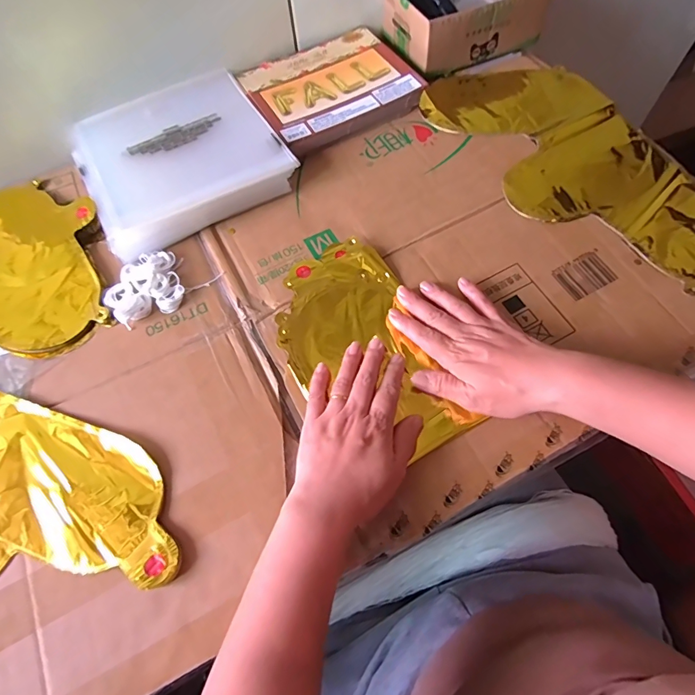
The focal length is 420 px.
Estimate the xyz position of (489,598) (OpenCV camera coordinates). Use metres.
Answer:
(0.137, 0.241, 0.406)

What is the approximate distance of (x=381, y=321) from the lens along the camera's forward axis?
418mm

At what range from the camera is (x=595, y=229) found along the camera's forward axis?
454mm

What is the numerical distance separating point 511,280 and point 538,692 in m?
0.341

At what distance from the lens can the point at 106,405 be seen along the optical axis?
1.292 feet

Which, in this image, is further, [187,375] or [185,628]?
[187,375]

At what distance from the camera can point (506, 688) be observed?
0.309 meters

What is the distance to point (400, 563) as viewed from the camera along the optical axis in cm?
52.1

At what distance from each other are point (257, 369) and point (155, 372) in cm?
10.1

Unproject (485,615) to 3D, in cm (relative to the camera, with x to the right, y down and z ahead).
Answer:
(12.7, 24.8, 39.0)

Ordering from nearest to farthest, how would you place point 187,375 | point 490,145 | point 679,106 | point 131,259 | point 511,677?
point 511,677 < point 187,375 < point 131,259 < point 490,145 < point 679,106

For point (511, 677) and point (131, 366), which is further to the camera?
point (131, 366)

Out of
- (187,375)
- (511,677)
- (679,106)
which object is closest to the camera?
(511,677)

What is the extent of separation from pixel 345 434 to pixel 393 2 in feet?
1.898

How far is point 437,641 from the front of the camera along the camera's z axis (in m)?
0.391

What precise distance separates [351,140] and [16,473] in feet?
1.641

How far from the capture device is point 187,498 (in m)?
0.353

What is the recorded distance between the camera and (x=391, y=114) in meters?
0.540

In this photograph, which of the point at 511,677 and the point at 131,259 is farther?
the point at 131,259

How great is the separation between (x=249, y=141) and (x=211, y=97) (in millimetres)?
117

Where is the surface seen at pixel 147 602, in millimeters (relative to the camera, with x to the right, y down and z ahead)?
(-152, 194, 321)

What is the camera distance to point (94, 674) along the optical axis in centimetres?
30.7

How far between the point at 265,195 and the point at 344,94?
0.181 meters
